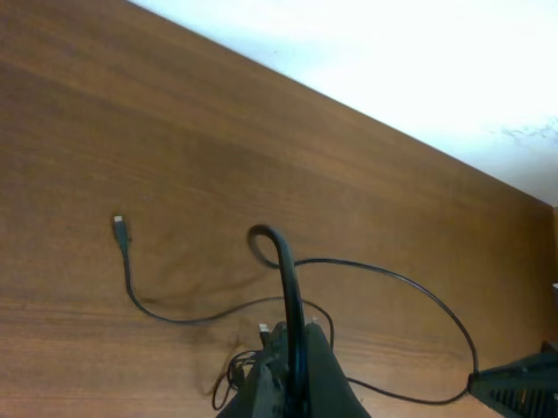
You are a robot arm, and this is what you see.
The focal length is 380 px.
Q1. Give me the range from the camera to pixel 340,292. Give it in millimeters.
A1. 585 mm or so.

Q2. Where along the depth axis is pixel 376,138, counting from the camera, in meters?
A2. Roughly 0.70 m from the viewpoint.

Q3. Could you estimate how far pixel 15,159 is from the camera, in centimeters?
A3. Somewhere near 42 cm.

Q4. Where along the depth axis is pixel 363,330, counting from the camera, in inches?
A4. About 23 in from the camera.

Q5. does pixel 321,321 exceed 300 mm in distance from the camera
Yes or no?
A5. yes

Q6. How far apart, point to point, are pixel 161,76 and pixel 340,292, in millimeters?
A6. approx 405 mm

